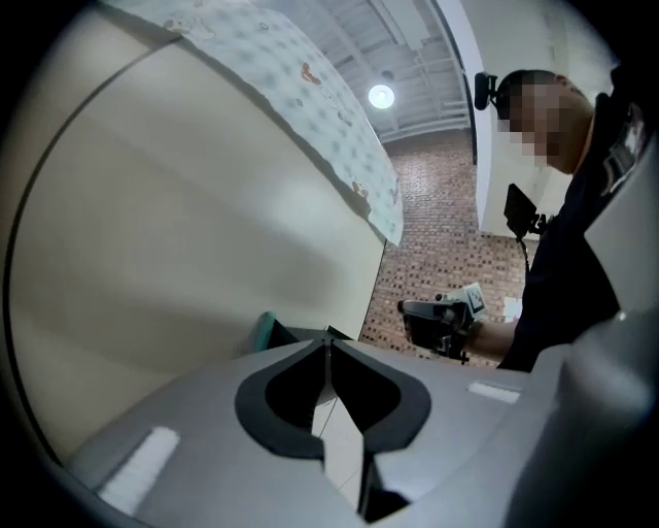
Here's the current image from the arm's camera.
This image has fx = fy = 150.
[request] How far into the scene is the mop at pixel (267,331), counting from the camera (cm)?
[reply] About 26.7cm.
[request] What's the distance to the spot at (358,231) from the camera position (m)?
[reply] About 0.482m.
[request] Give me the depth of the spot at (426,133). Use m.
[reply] About 2.534m.
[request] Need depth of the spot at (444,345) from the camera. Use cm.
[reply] About 23.9cm.
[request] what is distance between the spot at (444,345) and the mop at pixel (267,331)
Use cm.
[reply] About 34.2cm.
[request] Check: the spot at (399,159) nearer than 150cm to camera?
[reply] No.
